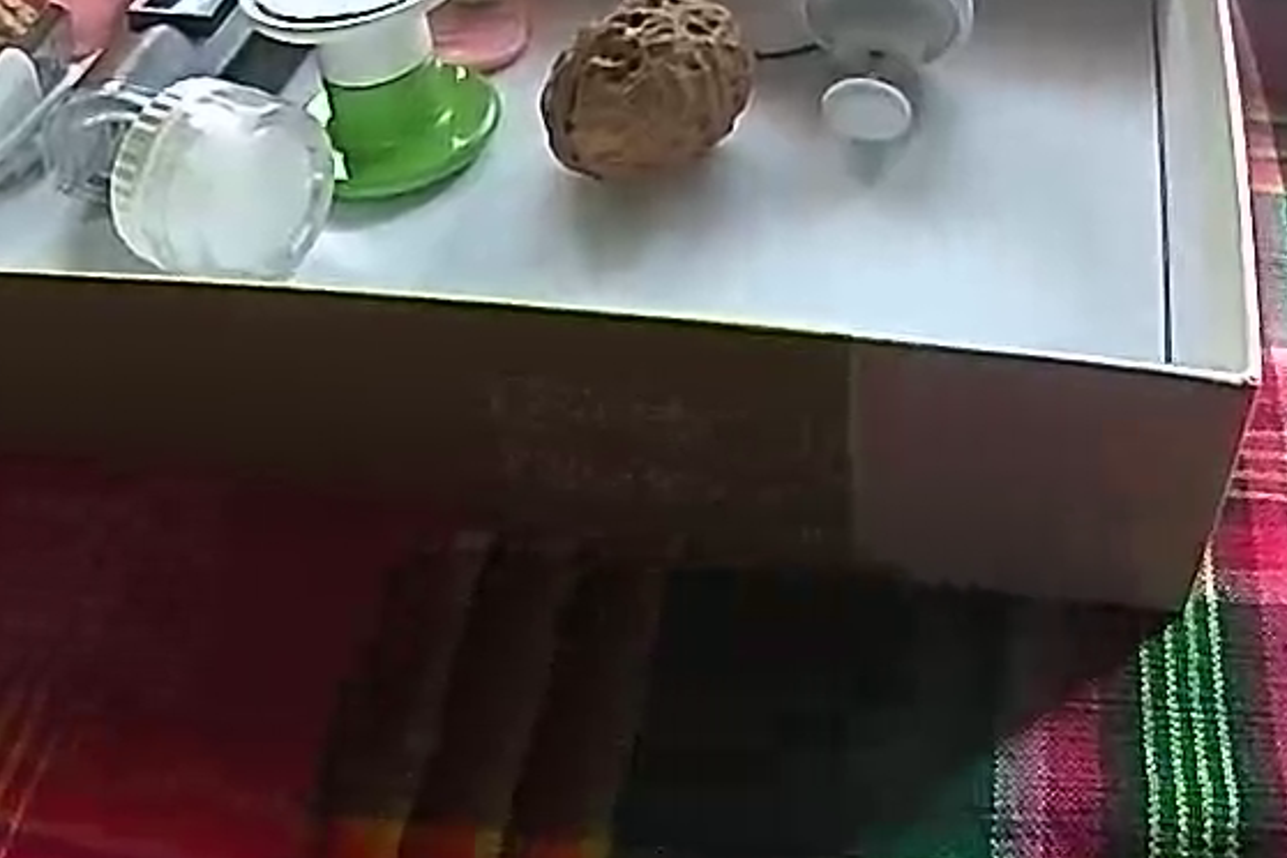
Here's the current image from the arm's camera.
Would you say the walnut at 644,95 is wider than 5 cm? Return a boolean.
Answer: false
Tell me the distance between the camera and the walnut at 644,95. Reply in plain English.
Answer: Close to 17.6 cm.
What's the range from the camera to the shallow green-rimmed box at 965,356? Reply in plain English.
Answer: The camera is 12.6 cm from the shallow green-rimmed box at 965,356.
